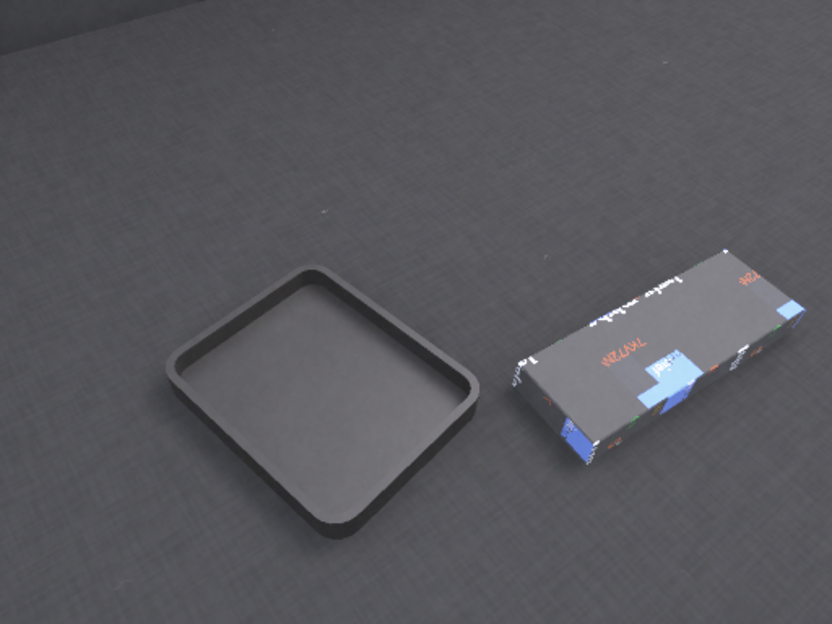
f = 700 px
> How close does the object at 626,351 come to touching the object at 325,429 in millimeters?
25 mm
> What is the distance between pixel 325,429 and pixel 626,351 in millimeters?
174 mm
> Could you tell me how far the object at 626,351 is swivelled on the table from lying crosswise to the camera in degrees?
34°
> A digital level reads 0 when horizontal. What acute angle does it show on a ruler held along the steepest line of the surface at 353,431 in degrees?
0°
